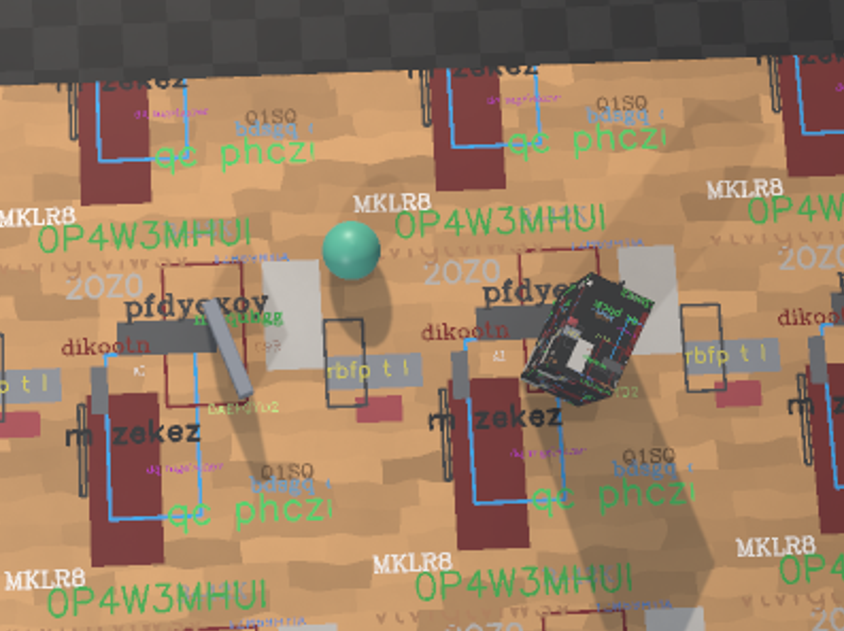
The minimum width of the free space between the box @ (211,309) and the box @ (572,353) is 18.2 cm.
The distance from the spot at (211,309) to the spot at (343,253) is 9.5 cm.
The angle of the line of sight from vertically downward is 9°.
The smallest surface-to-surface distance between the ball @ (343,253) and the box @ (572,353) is 12.2 cm.
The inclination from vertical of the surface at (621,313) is 90°.
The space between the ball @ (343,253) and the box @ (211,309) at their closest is 7.8 cm.
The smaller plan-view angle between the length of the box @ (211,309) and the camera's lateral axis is 67°.
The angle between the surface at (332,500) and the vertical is 90°.
